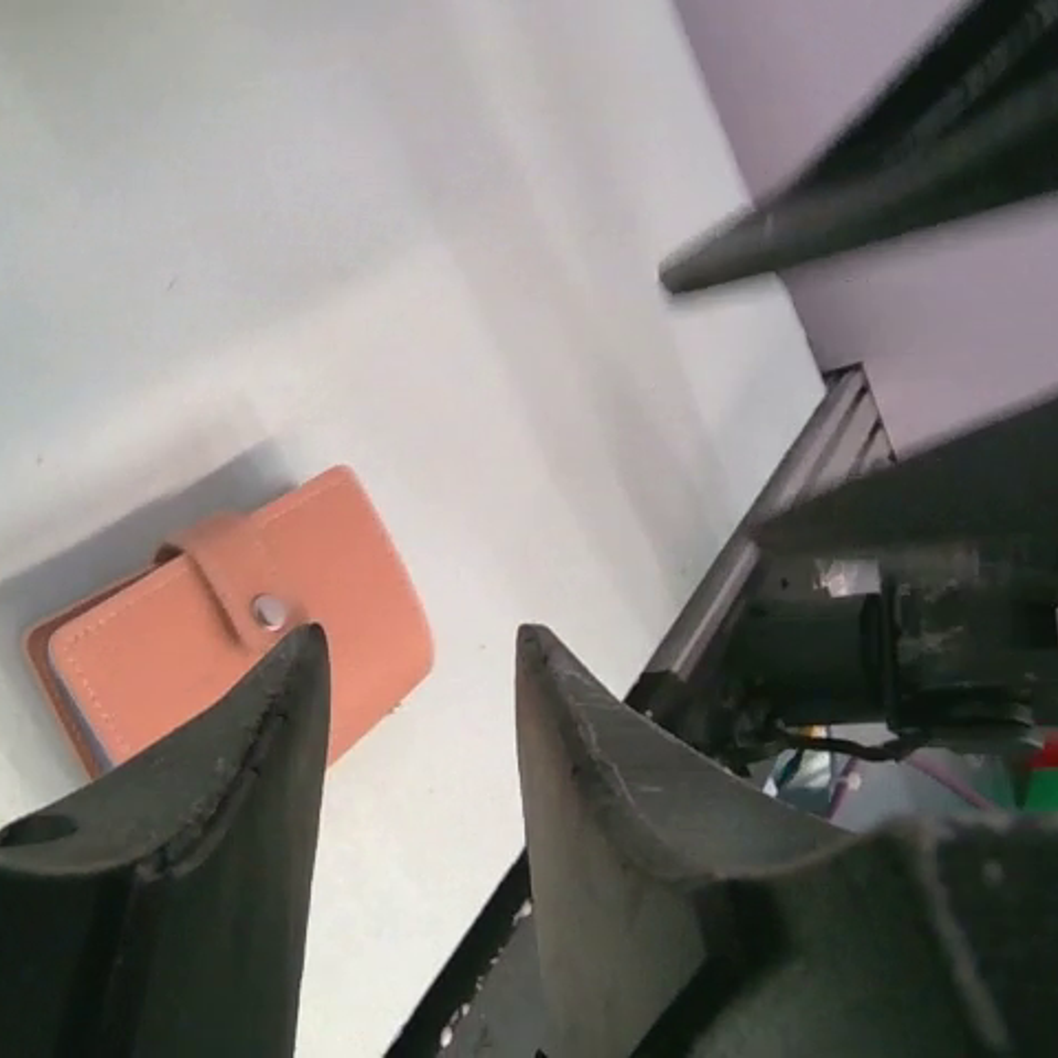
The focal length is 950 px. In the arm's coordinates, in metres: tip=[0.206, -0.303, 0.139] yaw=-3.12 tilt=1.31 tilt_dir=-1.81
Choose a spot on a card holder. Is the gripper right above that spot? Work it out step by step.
Card holder: pixel (285, 567)
Where the gripper would land: (123, 708)
Gap right in the image: about 0.040 m
Gap up in the image: about 0.041 m
Image right, in the arm's axes = (cos(yaw), sin(yaw)) = (cos(-3.12), sin(-3.12)) = (-1.000, -0.022)
Image up, in the arm's axes = (-sin(yaw), cos(yaw)) = (0.022, -1.000)
Move = gap right * image right + gap up * image up = 0.040 * (-1.000, -0.022) + 0.041 * (0.022, -1.000) = (-0.039, -0.042) m
New position = tip + move = (0.206, -0.303) + (-0.039, -0.042) = (0.167, -0.345) m
Distance to move = sqrt((-0.039)^2 + (-0.042)^2) = 0.057 m
Lined up (within 0.02 m)? 0.057 >= 0.02, so no
